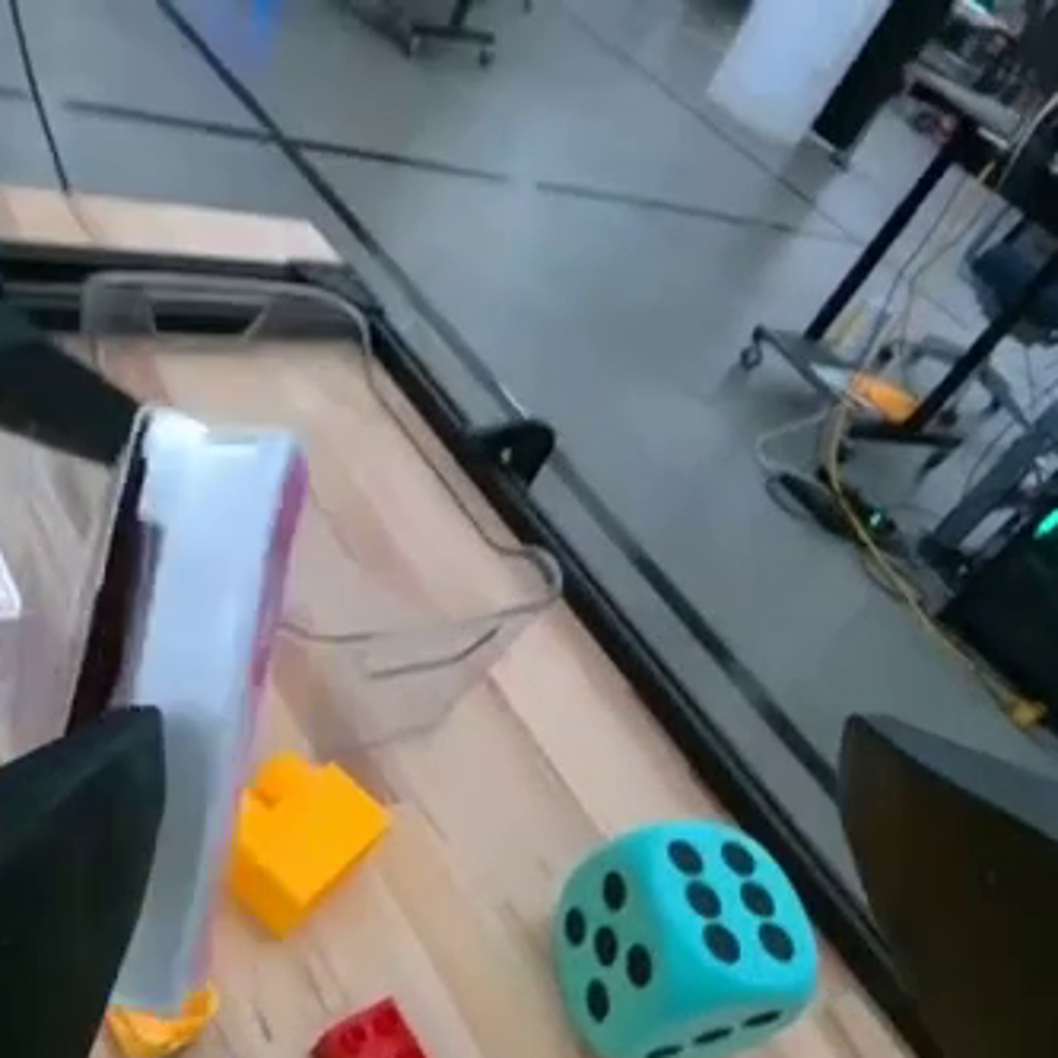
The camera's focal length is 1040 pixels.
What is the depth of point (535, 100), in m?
5.37
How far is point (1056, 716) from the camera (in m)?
2.77
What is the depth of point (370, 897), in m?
0.46
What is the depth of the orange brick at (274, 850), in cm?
44.3
